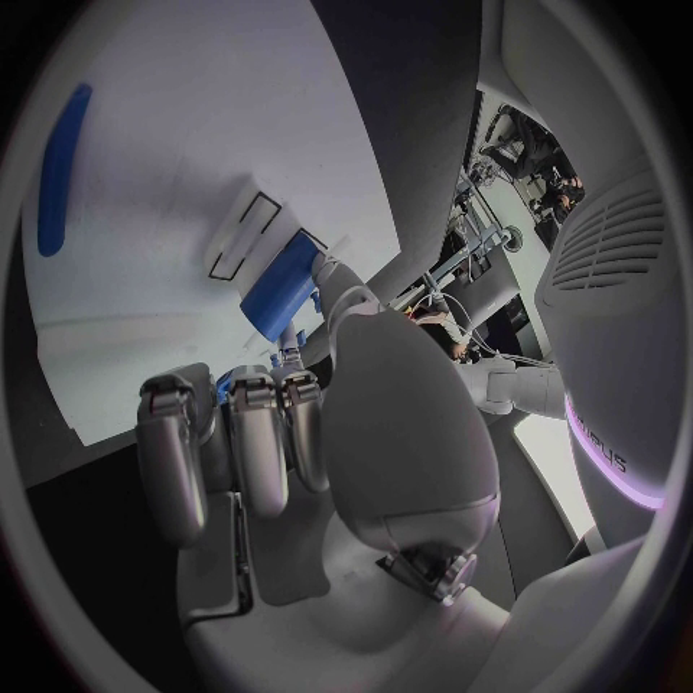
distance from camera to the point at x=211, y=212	3.2 in
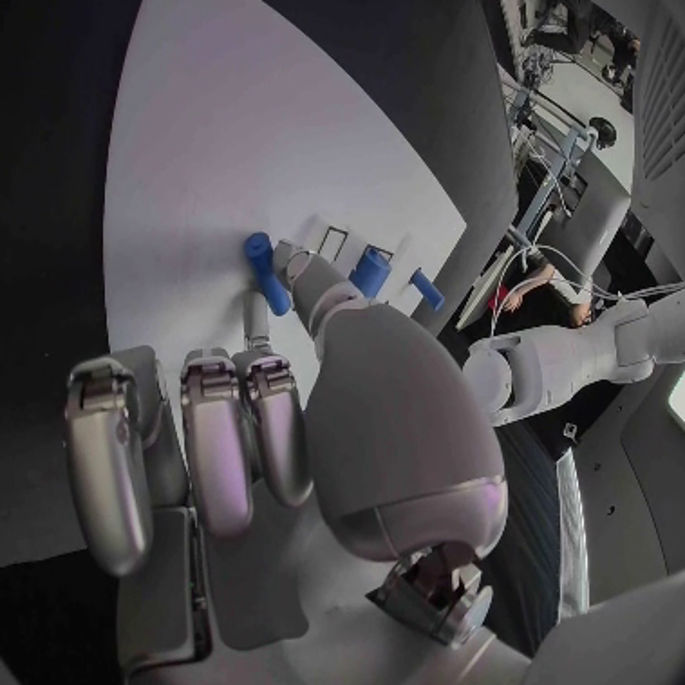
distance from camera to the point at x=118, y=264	3.0 in
